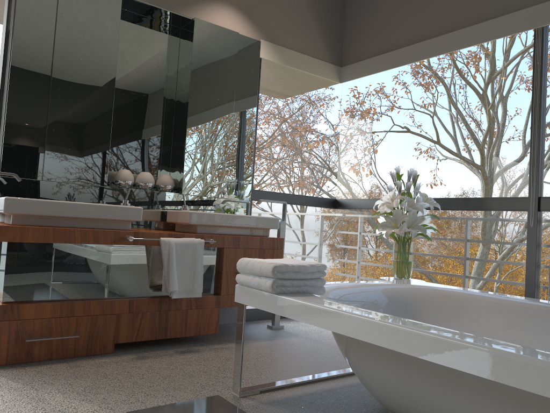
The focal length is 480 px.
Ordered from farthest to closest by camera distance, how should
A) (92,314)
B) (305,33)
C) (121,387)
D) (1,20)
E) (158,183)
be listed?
(1,20), (305,33), (158,183), (92,314), (121,387)

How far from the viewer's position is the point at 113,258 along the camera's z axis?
280 centimetres

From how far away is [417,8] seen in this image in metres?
3.89

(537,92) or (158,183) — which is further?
(158,183)

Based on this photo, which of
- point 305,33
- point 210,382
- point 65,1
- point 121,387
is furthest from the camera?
point 305,33

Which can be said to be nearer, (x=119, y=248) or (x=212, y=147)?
(x=119, y=248)

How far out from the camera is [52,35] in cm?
299

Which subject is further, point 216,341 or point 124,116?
point 124,116

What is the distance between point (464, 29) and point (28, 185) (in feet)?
10.4

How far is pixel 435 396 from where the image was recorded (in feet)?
5.54

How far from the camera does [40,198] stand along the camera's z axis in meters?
2.94

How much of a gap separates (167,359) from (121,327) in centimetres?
34

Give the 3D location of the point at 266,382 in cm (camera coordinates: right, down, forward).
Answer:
(-4, 91, 241)

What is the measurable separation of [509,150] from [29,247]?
15.0 ft

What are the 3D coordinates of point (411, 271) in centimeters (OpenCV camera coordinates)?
(93, 47, 324)

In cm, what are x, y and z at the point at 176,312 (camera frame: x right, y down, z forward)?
(-62, 69, 299)

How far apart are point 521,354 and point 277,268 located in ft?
3.32

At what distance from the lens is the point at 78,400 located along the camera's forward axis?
79.5 inches

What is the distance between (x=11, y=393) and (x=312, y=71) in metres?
3.35

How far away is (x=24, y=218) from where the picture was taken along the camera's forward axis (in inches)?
101

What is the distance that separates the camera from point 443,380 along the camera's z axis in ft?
5.35

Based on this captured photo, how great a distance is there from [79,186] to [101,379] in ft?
4.29

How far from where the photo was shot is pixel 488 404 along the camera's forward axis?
4.96ft
